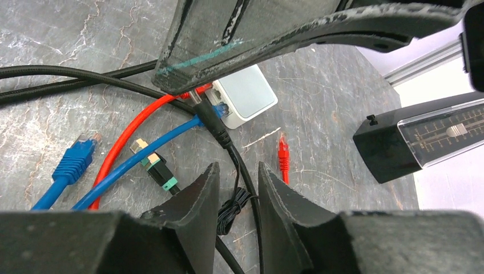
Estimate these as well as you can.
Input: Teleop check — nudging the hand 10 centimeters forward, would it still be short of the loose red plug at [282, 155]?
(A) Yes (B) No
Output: B
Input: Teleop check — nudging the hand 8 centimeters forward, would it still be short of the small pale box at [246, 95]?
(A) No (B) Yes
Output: B
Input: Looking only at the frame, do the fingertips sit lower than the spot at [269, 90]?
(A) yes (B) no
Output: A
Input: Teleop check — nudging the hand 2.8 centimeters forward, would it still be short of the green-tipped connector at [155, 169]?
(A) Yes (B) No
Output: B
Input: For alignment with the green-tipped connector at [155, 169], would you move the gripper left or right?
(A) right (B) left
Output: B
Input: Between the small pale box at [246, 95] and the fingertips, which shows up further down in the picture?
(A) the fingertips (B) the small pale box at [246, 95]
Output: A
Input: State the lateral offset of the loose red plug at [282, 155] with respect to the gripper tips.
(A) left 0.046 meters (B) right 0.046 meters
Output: B
